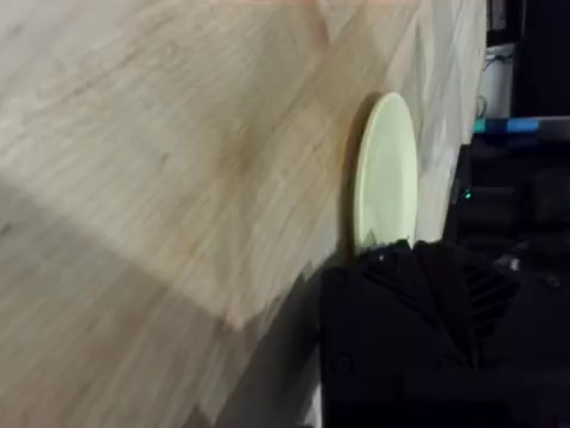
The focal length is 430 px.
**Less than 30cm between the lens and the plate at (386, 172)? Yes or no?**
Yes

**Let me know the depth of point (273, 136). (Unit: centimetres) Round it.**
13cm

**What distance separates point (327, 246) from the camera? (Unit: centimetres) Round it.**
18cm

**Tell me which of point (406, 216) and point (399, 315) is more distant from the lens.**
Point (406, 216)

